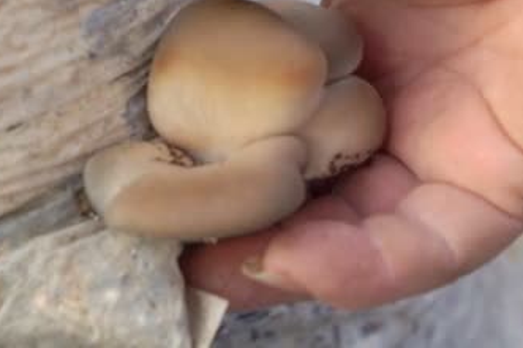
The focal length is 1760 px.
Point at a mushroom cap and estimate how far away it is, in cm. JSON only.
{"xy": [198, 190], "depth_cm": 40.9}
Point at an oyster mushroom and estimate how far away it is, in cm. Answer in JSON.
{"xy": [242, 121], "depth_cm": 42.7}
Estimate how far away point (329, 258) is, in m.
0.41
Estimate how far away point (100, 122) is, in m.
0.43
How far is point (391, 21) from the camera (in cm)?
47.5
